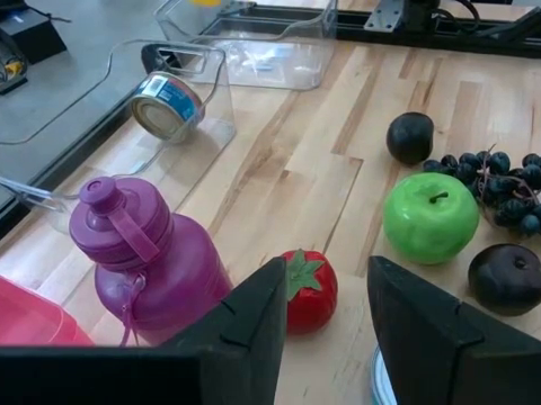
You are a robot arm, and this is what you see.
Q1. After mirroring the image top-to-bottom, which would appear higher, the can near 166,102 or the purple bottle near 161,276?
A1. the purple bottle

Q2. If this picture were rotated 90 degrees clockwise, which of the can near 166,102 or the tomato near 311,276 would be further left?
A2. the tomato

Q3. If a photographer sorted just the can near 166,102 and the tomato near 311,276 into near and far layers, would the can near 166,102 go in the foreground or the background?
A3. the background

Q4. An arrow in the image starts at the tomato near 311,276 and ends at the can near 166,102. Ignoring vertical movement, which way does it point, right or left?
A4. left

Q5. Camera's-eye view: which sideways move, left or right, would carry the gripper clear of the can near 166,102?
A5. right

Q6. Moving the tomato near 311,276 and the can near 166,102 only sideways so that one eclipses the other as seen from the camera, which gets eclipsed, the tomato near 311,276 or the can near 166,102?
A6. the can

